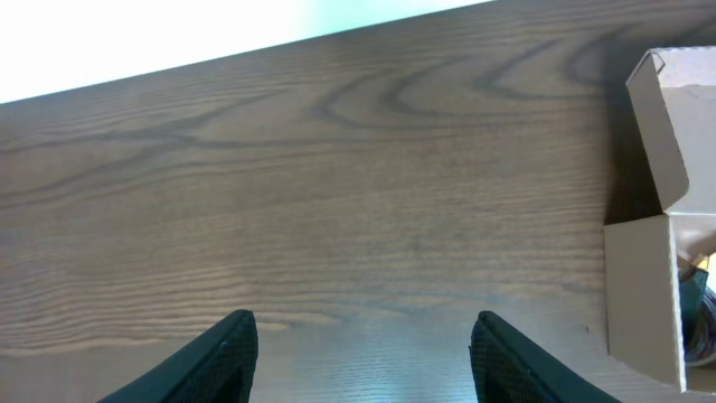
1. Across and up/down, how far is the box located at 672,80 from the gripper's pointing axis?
right 28.2 cm; up 2.8 cm
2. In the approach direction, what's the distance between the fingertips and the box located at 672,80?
about 26.9 cm
